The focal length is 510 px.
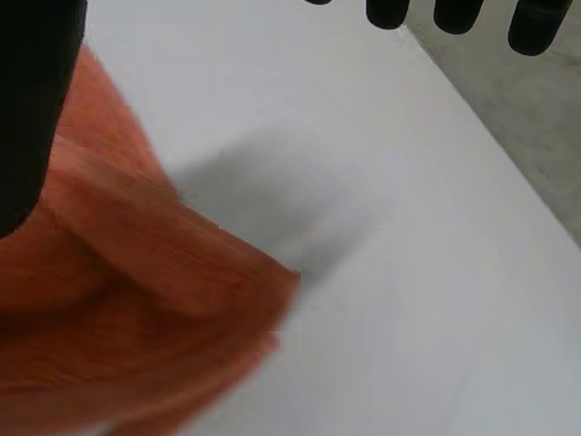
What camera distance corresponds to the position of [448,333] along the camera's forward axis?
32.2cm

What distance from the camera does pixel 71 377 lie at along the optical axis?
0.561ft

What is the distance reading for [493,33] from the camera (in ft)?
1.759

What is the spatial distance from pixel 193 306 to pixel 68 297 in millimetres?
50

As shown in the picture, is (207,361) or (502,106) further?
(502,106)

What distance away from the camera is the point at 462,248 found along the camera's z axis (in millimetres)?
390

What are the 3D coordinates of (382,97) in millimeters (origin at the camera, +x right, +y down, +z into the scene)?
(80, -106, 440)

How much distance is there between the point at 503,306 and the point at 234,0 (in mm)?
307

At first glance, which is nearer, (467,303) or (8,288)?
(8,288)

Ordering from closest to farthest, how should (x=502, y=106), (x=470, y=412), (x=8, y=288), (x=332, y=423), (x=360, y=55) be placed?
(x=8, y=288)
(x=332, y=423)
(x=470, y=412)
(x=360, y=55)
(x=502, y=106)

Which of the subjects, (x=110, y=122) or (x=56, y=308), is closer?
(x=56, y=308)

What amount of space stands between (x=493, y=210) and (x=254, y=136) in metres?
0.270

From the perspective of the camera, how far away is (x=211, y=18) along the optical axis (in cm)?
33.7

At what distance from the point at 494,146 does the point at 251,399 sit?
1.491ft

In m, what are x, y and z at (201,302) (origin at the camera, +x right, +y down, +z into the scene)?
(-0.038, 0.036, 0.215)

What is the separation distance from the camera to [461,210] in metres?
0.422

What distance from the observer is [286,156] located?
310mm

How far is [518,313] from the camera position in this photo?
396 mm

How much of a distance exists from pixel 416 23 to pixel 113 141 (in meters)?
0.450

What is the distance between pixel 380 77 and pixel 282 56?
0.424 ft

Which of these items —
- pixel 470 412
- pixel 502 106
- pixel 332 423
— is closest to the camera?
pixel 332 423

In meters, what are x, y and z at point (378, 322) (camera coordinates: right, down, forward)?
(0.049, 0.059, 0.284)

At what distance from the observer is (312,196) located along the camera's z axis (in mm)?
307
